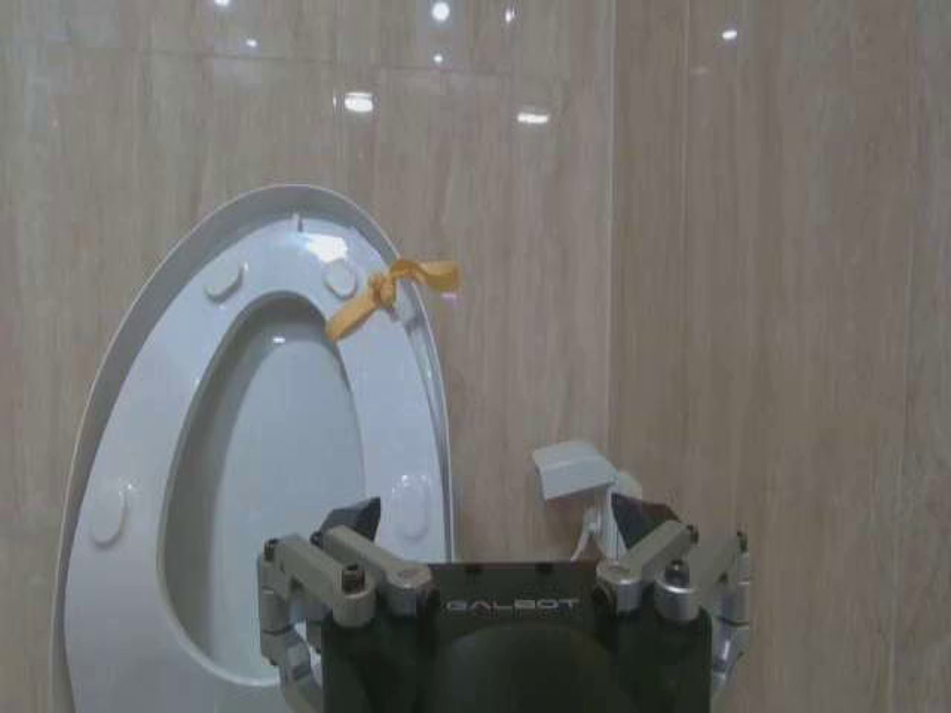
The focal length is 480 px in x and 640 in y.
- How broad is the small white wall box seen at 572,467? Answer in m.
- 0.105 m.
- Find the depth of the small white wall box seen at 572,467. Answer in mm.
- 722 mm.
